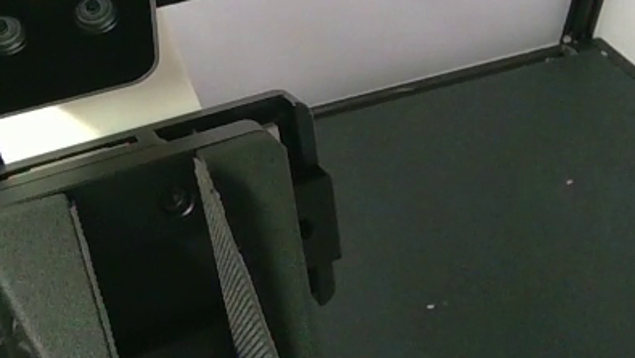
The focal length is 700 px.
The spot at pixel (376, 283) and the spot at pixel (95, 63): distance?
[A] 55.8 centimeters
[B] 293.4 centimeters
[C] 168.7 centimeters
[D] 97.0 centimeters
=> [A]
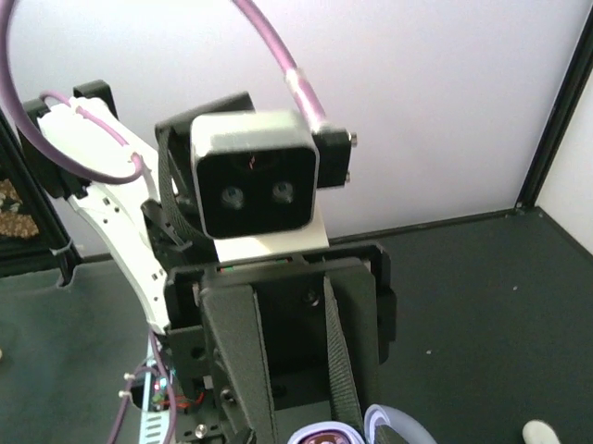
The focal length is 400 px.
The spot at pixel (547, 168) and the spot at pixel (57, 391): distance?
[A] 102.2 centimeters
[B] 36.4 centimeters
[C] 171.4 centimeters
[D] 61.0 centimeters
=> [A]
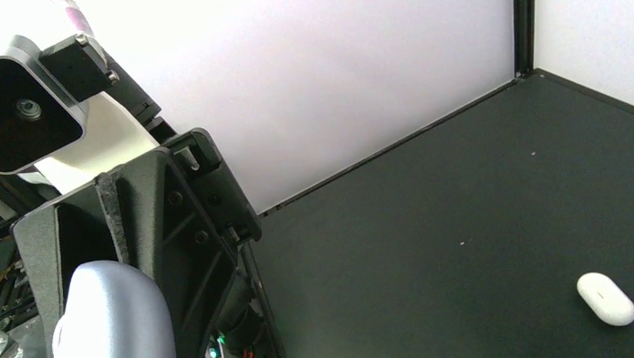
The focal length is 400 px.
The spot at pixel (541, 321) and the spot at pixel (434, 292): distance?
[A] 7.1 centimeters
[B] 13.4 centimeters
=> [B]
